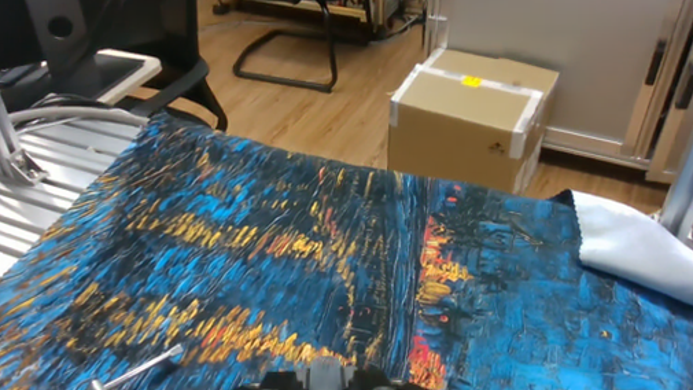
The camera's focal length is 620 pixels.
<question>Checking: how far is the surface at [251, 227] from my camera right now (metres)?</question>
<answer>0.73</answer>
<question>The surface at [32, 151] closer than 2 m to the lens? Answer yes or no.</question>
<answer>yes</answer>
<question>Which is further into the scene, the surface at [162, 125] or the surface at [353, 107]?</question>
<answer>surface at [353, 107]</answer>
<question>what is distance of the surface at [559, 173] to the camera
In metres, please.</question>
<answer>2.24</answer>
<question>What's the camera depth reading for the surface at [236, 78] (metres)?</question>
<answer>2.92</answer>
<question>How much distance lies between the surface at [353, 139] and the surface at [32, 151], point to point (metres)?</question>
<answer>1.71</answer>
